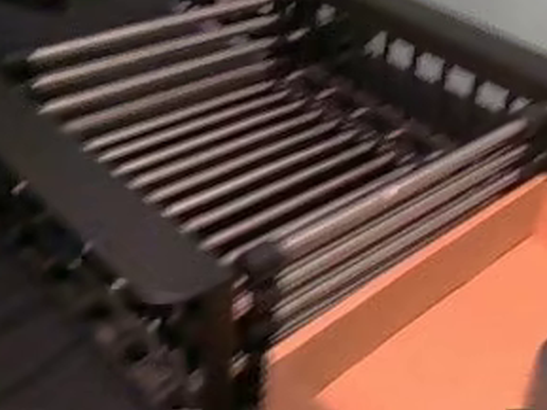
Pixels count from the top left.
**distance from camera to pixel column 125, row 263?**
24.3 centimeters

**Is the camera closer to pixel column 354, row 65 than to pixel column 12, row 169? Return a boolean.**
False

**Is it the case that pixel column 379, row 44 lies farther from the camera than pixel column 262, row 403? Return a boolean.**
True

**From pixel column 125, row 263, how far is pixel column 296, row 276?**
6.7 centimeters

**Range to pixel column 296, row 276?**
28.0 centimeters

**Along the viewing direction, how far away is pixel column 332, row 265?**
29.8 centimeters

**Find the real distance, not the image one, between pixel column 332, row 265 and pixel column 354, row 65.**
23.3 centimeters

